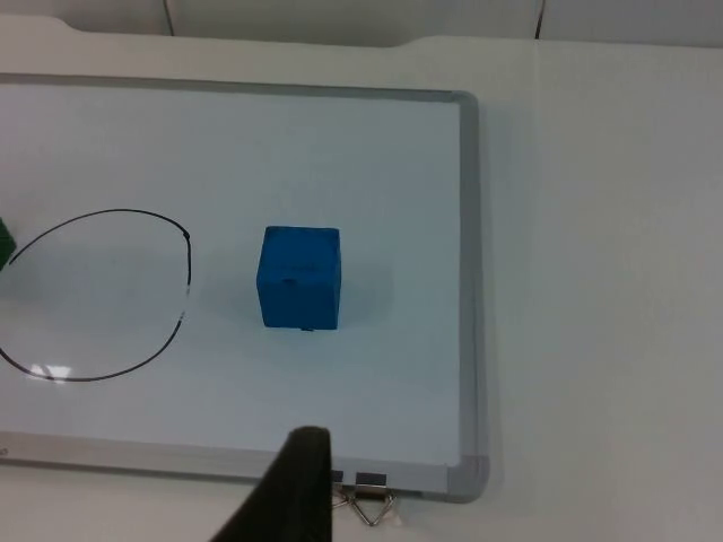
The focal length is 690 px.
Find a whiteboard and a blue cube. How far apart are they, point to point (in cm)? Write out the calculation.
Whiteboard: at (129, 299), depth ~ 48.6 cm
Blue cube: at (299, 265), depth ~ 43.2 cm
Difference in the image plane ~ 12.6 cm
Depth difference = 48.6 - 43.2 = 5.4 cm
Total distance = sqrt(difference in the image plane**2 + depth difference**2) = sqrt(12.6**2 + 5.4**2) = 13.7 cm
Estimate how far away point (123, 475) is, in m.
0.408
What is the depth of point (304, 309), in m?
0.446
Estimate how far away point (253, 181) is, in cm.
56.5
